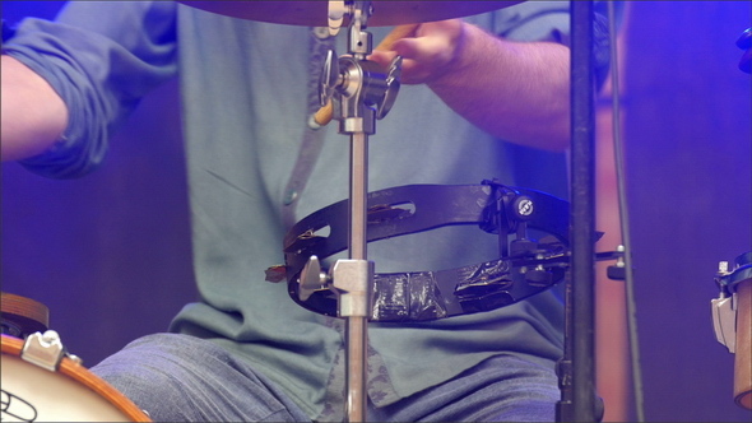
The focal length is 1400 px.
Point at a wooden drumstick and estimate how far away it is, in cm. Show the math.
Pixel: (383, 45)
Endpoints: (314, 124), (411, 23)
Apparent span = sqrt((411 - 314)^2 + (124 - 23)^2) = 140 px
Physical span ≈ 13.0 cm
Distance from the camera = focal length * physical span / apparent span = 1400 * 13.0 / 140 = 130.0 cm
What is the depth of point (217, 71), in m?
1.799
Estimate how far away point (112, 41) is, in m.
1.721
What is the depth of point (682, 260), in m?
1.810
